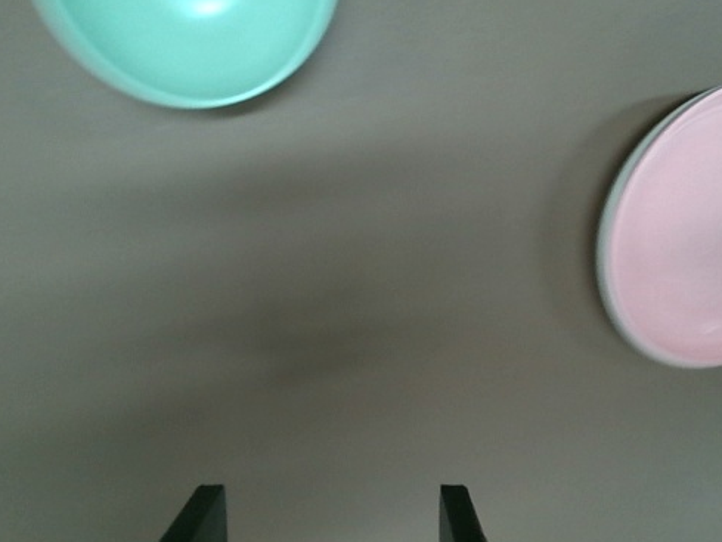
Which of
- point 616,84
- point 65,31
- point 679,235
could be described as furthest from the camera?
point 679,235

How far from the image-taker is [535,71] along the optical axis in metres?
0.35

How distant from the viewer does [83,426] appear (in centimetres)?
37.0

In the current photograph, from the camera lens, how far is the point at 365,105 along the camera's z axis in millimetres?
344

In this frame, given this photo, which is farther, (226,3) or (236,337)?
(236,337)

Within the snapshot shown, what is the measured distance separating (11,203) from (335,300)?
0.20 meters

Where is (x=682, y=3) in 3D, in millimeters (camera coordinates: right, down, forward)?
(200, -166, 357)

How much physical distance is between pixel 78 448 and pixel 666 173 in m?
0.43

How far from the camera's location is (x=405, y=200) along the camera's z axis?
364 mm

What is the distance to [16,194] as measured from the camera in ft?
1.08

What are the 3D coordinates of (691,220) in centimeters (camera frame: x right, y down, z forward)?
(22.7, -3.4, 38.9)

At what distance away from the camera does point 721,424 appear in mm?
453

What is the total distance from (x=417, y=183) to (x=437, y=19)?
0.312ft

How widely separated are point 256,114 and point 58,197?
0.12 meters

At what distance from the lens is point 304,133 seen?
34.4 centimetres

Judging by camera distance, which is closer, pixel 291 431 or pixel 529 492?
pixel 291 431

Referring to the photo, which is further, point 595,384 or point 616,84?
point 595,384

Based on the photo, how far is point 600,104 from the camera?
36.6cm

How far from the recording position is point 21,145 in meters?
0.32

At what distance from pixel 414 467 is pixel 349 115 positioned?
253mm

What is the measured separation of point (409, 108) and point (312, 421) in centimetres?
21.7

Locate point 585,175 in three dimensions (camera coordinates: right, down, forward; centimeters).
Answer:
(14.8, -6.3, 37.8)

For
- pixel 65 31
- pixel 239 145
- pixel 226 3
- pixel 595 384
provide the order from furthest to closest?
pixel 595 384
pixel 239 145
pixel 226 3
pixel 65 31
